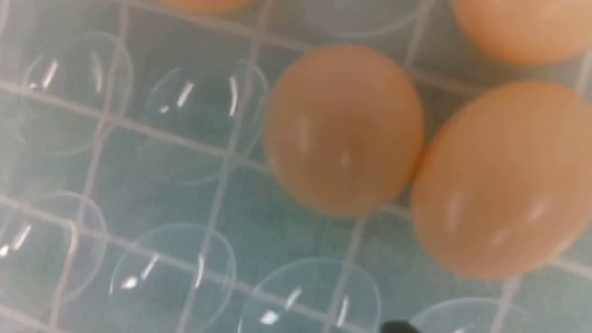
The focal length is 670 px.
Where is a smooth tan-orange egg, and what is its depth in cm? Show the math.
Location: (343, 135)
Edges: (315, 208), (372, 50)
Size in pixels = √((372 - 315)² + (208 - 50)²) = 168 px
Real size ≈ 4.4 cm
Depth = focal length × real size / size in pixels = 670 × 4.4 / 168 = 17.5 cm
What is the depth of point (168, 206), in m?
0.23
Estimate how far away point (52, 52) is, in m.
0.23
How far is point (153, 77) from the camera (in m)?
0.22
